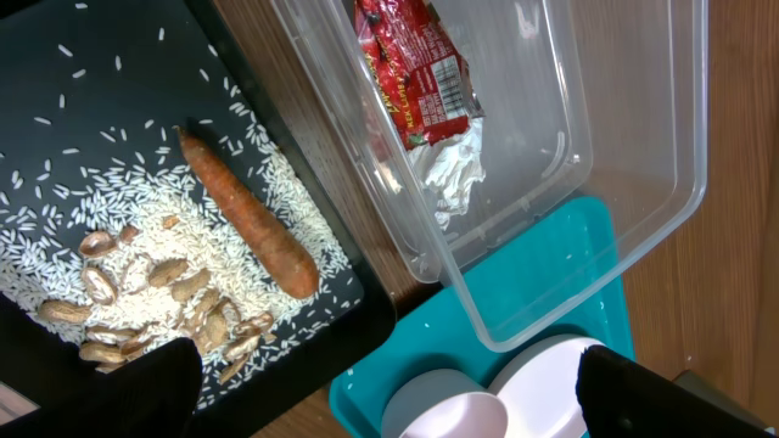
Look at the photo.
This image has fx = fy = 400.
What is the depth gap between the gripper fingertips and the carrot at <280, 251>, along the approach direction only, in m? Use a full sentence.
Moving straight along its axis, the tool tip reaches the level of the carrot at <280, 251> after 0.140 meters.
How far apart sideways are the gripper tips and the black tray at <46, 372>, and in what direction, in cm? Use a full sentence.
To be in line with the black tray at <46, 372>, the fingertips should slide 19.9 centimeters left.
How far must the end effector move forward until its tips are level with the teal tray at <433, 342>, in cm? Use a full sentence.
In the pointing direction, the distance still to close between the jaws and the teal tray at <433, 342> is 20.0 centimeters.
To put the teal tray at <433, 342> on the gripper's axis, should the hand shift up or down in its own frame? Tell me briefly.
It's down in the gripper's frame.
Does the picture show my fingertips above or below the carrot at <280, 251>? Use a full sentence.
The fingertips appear below the carrot at <280, 251> in the picture.
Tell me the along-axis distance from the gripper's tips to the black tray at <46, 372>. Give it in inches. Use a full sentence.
In the gripper's forward direction, the gap from the tips to the black tray at <46, 372> measures 3.7 inches.
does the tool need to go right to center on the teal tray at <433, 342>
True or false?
true
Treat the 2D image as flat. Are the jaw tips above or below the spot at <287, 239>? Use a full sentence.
In the 2D image, the jaw tips are below the spot at <287, 239>.
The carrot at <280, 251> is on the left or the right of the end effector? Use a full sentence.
With the gripper as reference, the carrot at <280, 251> sits to the left.
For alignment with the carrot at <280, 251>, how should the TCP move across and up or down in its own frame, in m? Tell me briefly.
Shift 0.068 meters left and 0.052 meters down.
